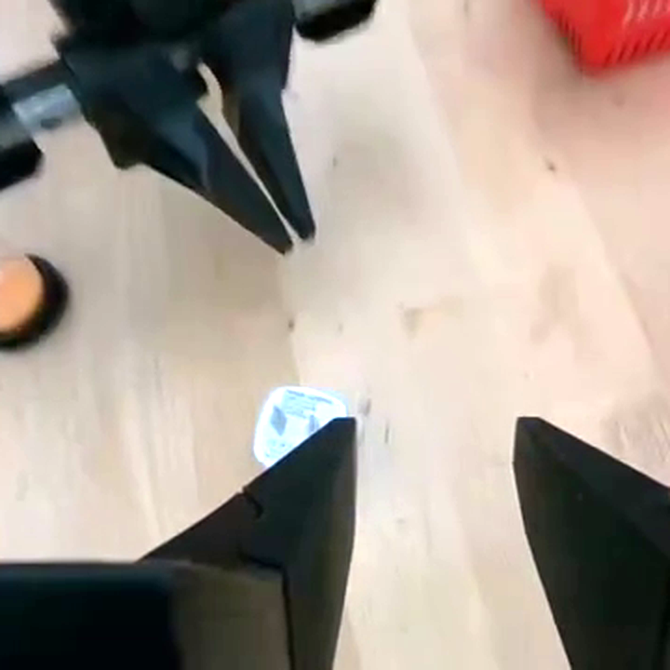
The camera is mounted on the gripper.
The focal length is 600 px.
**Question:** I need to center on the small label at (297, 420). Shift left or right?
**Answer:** left

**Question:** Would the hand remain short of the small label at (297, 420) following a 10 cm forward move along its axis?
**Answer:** Nope.

